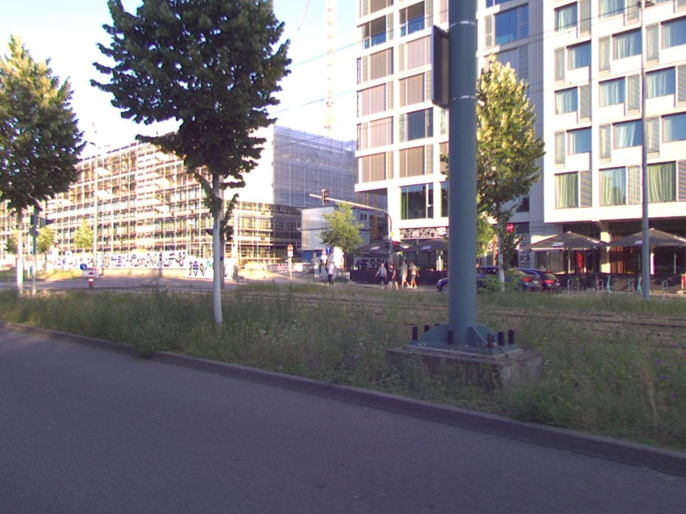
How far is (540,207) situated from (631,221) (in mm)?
6255

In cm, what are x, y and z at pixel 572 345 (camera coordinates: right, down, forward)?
(293, 110, 698)

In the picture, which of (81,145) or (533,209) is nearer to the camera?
(81,145)

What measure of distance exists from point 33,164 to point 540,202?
33201 millimetres

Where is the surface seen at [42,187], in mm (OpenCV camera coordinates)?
(-9037, -2057, 16789)

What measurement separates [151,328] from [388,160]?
1659 inches

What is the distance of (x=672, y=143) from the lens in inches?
1289

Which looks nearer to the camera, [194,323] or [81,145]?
[194,323]

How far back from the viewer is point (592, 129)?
35757 millimetres

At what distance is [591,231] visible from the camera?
37765mm

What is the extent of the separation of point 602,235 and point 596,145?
234 inches

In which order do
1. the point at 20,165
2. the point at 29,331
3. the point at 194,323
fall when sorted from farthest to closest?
the point at 20,165 → the point at 29,331 → the point at 194,323

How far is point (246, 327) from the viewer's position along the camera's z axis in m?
9.25

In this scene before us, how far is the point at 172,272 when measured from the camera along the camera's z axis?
63873mm

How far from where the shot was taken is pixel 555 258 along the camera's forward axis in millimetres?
39375

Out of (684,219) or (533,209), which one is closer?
(684,219)

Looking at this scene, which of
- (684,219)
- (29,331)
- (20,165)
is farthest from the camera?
(684,219)

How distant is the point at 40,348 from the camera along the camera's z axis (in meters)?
9.65

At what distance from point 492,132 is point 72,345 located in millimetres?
13178

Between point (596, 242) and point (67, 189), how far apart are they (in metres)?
30.2

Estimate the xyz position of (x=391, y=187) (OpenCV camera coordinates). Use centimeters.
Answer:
(444, -611, 4935)

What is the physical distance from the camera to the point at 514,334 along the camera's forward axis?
22.9 feet

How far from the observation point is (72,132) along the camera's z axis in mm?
16539
